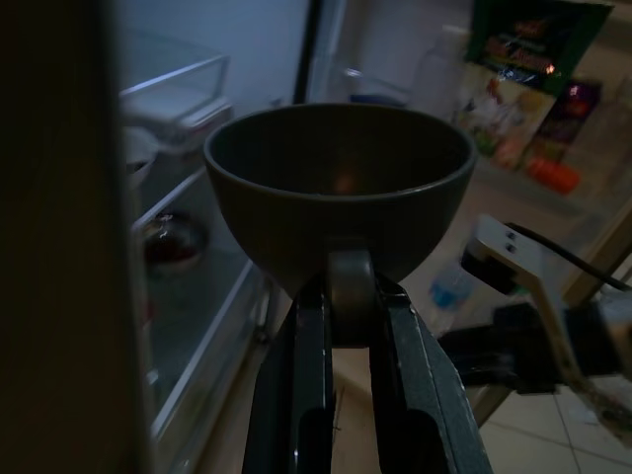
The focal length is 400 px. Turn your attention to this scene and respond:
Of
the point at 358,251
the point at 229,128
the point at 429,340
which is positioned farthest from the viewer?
the point at 229,128

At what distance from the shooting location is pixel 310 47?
60.8cm

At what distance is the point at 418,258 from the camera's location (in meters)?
0.13

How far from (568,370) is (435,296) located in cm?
34.9

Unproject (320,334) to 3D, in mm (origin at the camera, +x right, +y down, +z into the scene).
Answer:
(1, 19, 79)

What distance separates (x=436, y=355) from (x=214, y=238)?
777mm

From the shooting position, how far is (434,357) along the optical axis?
7.3 centimetres

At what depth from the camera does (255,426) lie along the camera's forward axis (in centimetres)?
6.7

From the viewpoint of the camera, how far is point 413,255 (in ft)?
0.41

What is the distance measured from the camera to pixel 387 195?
0.10 metres

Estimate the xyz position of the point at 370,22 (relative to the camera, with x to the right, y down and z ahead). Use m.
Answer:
(0.081, -0.317, 0.576)

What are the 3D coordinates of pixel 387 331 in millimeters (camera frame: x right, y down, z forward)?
(15, 19, 80)

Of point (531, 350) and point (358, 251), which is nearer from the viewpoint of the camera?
point (358, 251)

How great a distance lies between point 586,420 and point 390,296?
1.19m

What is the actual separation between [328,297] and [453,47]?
533 mm

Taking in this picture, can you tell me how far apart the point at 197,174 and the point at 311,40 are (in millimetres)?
274

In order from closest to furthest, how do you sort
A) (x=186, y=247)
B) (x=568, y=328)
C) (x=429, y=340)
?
1. (x=429, y=340)
2. (x=568, y=328)
3. (x=186, y=247)

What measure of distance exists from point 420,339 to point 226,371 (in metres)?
0.77

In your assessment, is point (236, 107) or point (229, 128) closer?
point (229, 128)

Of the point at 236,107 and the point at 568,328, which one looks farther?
the point at 236,107

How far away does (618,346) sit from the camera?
228 mm

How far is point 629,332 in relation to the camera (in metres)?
0.22

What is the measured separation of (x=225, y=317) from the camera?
0.68m
